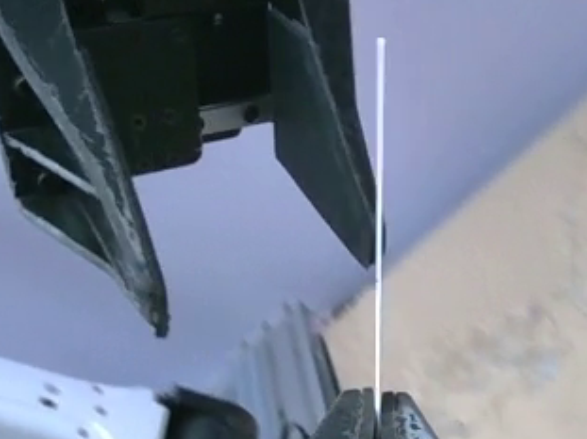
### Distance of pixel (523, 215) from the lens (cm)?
around 65.1 centimetres

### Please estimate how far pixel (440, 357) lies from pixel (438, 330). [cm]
around 2.8 centimetres

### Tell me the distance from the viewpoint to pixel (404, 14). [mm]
around 703 millimetres

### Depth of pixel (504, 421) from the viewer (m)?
around 0.518 metres

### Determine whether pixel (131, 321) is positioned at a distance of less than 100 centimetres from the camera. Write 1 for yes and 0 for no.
1

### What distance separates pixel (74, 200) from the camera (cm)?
around 24.8 centimetres

